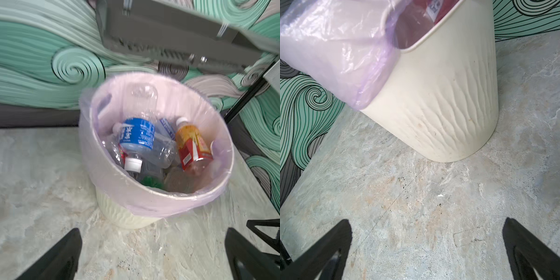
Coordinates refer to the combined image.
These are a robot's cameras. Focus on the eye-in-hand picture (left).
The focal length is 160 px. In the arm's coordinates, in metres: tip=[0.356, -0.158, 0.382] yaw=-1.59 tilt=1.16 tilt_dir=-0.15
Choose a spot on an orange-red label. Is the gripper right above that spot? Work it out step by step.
Orange-red label: at (193, 147)
Where the gripper would land: (106, 269)
Gap right in the picture ≈ 0.125 m
Gap up in the picture ≈ 0.177 m
Picture right, in the arm's axes = (cos(yaw), sin(yaw)) = (cos(-1.59), sin(-1.59)) = (-0.019, -1.000)
Picture up, in the arm's axes = (-sin(yaw), cos(yaw)) = (1.000, -0.019)
Move = gap right × picture right + gap up × picture up = 0.125 × (-0.019, -1.000) + 0.177 × (1.000, -0.019) = (0.175, -0.128) m
Goal = tip + move = (0.356, -0.158) + (0.175, -0.128) = (0.531, -0.286) m
Length of the move = √(0.175² + (-0.128)²) = 0.217 m
Lined up (within 0.02 m)? 0.217 ≥ 0.02, so no
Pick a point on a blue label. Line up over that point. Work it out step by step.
Blue label: at (138, 133)
Where the gripper would land: (106, 269)
Gap right in the picture ≈ 0.009 m
Gap up in the picture ≈ 0.177 m
Picture right, in the arm's axes = (cos(yaw), sin(yaw)) = (cos(-1.59), sin(-1.59)) = (-0.019, -1.000)
Picture up, in the arm's axes = (-sin(yaw), cos(yaw)) = (1.000, -0.019)
Move = gap right × picture right + gap up × picture up = 0.009 × (-0.019, -1.000) + 0.177 × (1.000, -0.019) = (0.177, -0.012) m
Goal = tip + move = (0.356, -0.158) + (0.177, -0.012) = (0.533, -0.170) m
Length of the move = √(0.177² + (-0.012)²) = 0.177 m
Lined up to begin with (within 0.02 m)? 0.177 ≥ 0.02, so no
